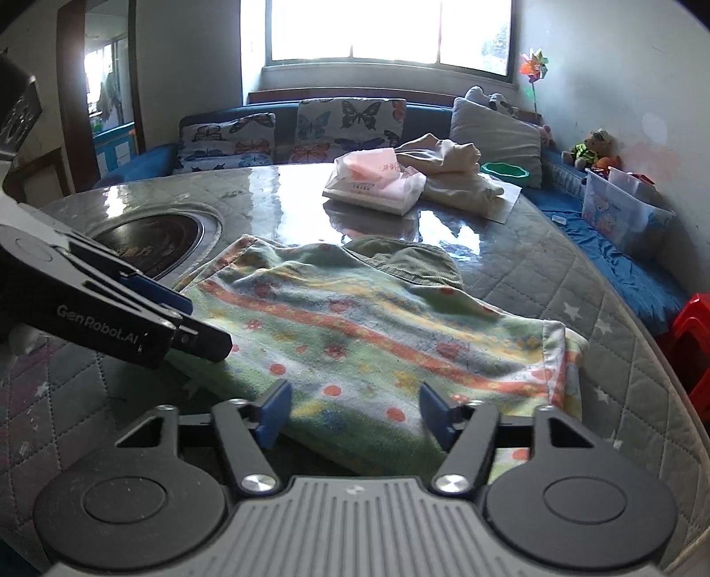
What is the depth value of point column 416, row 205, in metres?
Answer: 0.44 m.
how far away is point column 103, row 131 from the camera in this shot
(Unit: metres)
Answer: 2.60 m.
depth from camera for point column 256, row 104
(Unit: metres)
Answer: 1.73 m.
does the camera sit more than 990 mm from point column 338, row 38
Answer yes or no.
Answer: Yes.
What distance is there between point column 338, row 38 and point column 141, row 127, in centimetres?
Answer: 169 cm.
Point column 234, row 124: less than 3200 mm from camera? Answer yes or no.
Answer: Yes.
